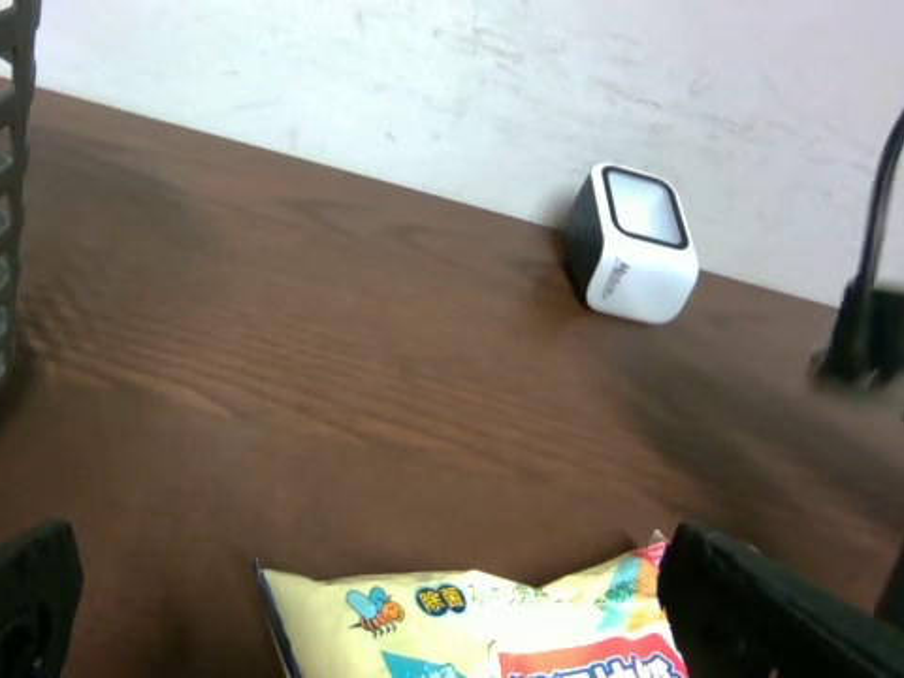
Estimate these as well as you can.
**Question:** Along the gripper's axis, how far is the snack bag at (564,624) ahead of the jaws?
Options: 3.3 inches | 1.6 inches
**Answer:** 3.3 inches

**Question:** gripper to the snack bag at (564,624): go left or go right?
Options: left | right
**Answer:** right

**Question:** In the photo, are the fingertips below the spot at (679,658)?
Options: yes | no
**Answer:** no

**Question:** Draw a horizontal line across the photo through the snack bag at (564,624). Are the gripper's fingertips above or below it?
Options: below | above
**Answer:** above

